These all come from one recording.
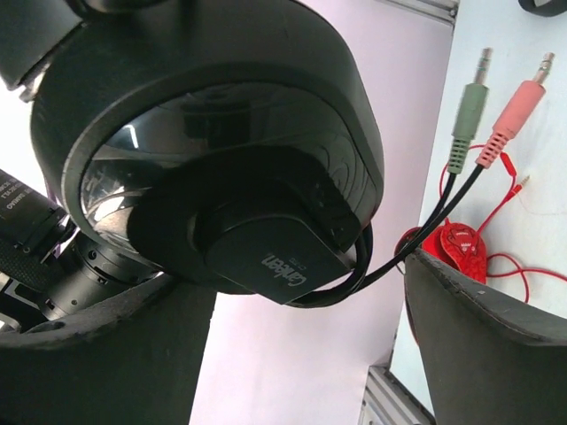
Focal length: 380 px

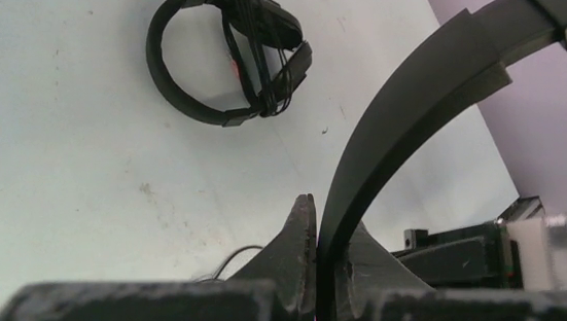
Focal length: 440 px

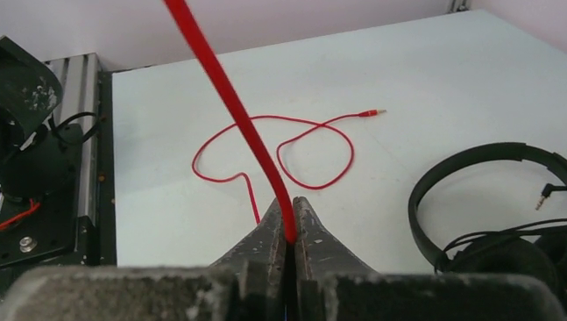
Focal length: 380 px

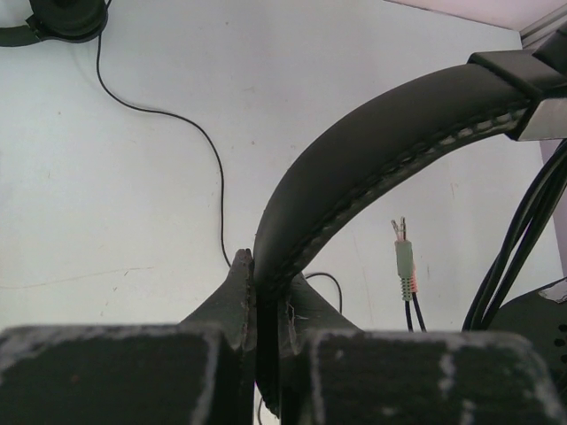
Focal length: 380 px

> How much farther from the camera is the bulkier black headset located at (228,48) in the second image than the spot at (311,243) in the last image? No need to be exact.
17 inches.
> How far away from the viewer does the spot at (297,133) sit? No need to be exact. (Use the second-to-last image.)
18 inches.
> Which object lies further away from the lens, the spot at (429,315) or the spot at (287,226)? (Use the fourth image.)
The spot at (429,315).
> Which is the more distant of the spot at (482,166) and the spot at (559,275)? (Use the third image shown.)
The spot at (482,166).
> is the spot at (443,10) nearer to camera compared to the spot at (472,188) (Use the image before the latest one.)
No.
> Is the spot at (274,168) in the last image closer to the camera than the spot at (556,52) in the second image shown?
Yes.
